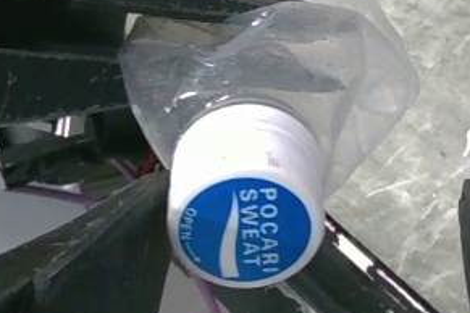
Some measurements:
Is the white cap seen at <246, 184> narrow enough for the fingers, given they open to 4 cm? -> yep
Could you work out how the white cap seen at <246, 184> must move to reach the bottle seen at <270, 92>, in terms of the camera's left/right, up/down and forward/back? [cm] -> 0.1 cm to the right, 1.7 cm up and 3.1 cm forward
